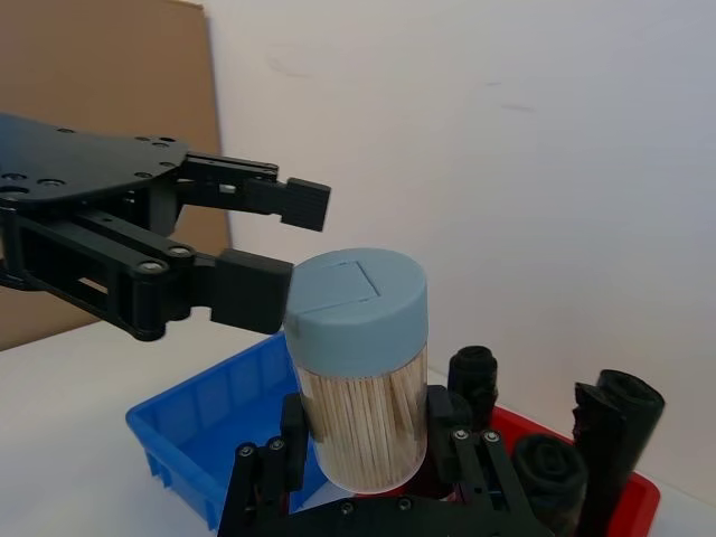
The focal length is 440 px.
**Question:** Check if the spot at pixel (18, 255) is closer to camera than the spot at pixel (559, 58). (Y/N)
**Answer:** Y.

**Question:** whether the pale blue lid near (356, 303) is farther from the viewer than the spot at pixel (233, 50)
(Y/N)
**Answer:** N.

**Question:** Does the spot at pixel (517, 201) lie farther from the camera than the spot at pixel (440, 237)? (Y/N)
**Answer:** N.

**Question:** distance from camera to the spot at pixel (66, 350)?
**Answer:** 659 mm.

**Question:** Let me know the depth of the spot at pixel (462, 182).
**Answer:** 507 mm.

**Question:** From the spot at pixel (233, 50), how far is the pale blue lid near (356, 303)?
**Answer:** 738 mm.

